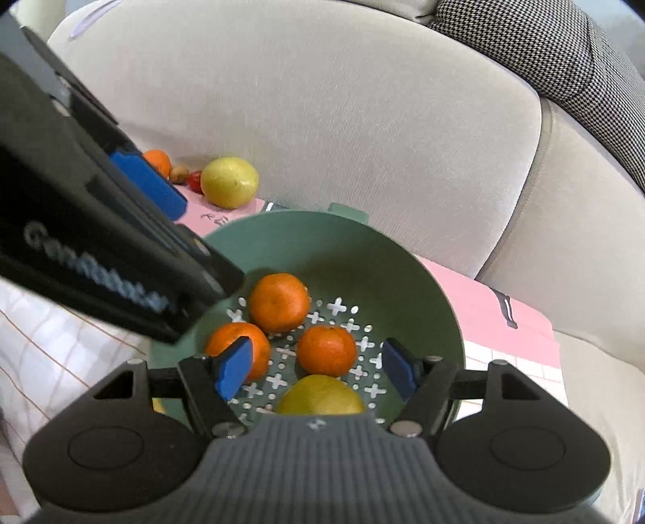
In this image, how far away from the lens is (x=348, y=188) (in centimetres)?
35.1

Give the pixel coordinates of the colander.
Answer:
(342, 250)

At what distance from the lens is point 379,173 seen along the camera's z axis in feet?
1.108

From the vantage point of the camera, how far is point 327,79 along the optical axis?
299mm

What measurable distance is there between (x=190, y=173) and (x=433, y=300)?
0.337 meters

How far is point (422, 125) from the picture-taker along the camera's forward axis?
1.006 feet

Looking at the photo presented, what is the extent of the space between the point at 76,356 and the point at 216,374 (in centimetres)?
17.5

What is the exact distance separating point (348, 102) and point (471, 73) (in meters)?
0.161

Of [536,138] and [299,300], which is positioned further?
[536,138]

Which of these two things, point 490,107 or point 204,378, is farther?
point 490,107

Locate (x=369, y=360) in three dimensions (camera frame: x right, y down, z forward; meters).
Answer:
(0.040, 0.074, 0.247)

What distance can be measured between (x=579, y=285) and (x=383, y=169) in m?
0.356

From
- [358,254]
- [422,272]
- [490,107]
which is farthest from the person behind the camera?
[490,107]

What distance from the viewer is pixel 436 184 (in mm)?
332

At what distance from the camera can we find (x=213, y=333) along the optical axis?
8.67 inches

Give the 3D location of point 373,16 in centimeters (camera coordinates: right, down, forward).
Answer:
(6.2, -31.4, 27.0)

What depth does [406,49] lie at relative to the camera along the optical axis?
10.89 inches

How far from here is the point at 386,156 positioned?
327mm
